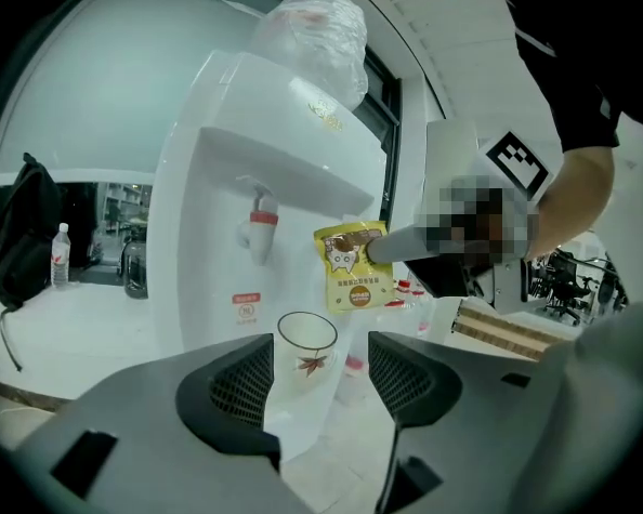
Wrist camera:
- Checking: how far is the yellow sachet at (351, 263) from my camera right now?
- 16.7 cm
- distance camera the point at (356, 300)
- 16.5 cm
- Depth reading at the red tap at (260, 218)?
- 13.0 cm
